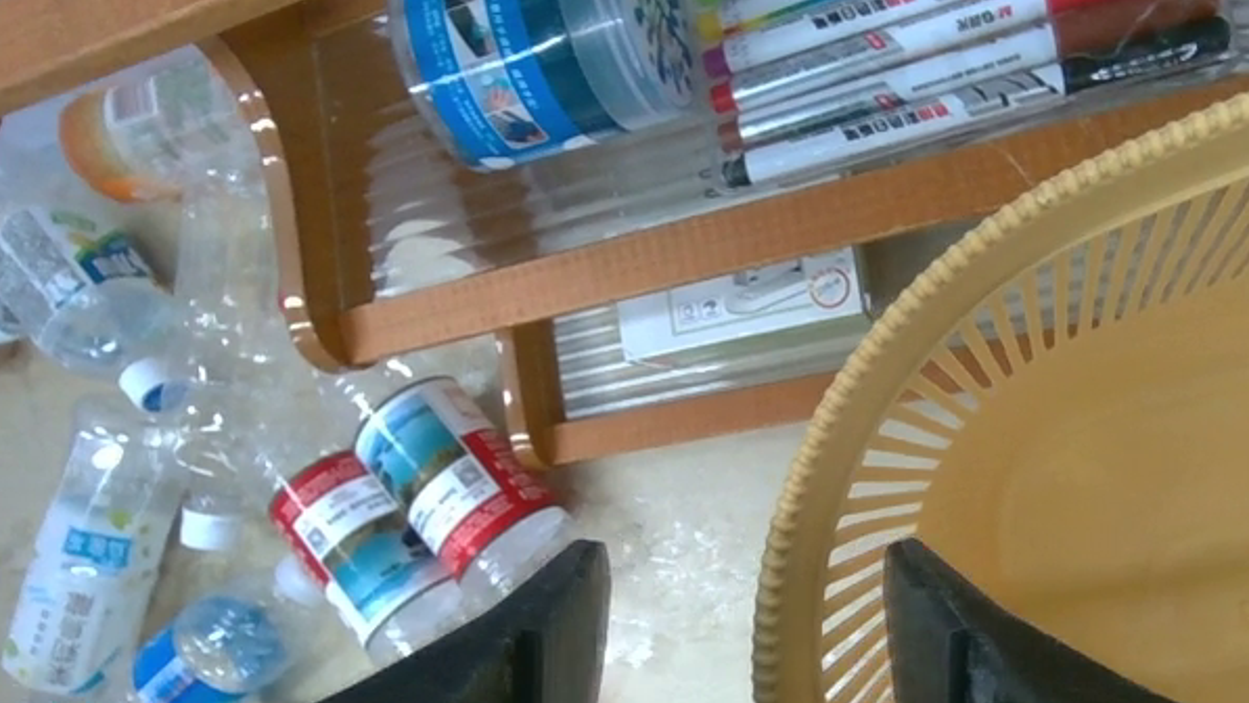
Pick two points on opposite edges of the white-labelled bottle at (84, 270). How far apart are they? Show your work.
Real size ~ 7.7 cm
Edges: (17, 320), (130, 238)
Apparent size = sqrt((130 - 17)**2 + (320 - 238)**2) = 140 px
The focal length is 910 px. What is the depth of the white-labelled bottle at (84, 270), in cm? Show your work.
Distance = focal length * real size / apparent size = 910 * 7.7 / 140 = 50.0 cm
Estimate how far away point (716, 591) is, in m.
0.46
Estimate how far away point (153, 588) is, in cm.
56.4
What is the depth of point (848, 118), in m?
0.27
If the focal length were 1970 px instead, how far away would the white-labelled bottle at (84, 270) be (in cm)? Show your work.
Distance = focal length * real size / apparent size = 1970 * 7.7 / 140 = 108.3 cm
